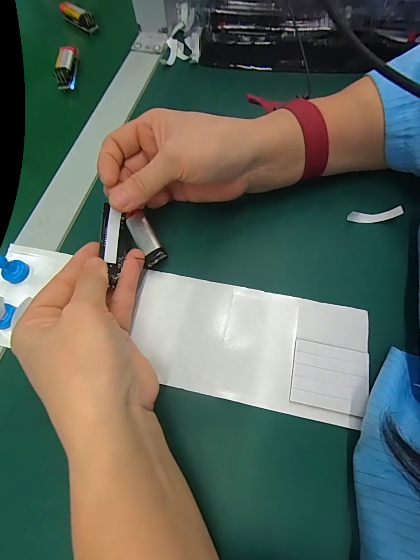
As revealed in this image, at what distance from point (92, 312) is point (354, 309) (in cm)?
17.8

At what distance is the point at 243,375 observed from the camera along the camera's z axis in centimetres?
19.0

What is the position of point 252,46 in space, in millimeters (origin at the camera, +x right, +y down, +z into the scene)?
(46, -256, 307)

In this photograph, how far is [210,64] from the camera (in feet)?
1.066

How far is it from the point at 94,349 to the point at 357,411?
0.537ft

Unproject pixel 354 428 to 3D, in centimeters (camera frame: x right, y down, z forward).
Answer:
(9.0, 9.3, 17.4)

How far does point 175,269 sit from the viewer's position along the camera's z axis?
0.225 metres

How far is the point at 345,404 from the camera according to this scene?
0.180m

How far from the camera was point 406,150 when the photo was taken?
21.4cm

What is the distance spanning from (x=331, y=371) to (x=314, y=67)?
1.068ft

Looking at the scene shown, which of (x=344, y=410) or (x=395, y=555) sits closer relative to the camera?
(x=395, y=555)

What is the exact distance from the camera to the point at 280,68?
319 millimetres

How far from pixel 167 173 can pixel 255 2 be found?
0.252 m

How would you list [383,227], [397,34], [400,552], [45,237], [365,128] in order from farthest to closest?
[45,237], [397,34], [383,227], [365,128], [400,552]

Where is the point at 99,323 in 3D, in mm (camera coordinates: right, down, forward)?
(-56, 22, 143)

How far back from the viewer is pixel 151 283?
219 millimetres

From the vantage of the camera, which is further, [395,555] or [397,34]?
[397,34]

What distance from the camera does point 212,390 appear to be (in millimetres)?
186

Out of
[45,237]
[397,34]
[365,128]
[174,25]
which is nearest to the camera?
[365,128]

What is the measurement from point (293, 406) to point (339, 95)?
0.231 metres

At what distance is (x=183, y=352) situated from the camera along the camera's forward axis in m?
0.195

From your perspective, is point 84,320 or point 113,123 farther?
point 113,123

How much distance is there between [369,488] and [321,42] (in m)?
0.391
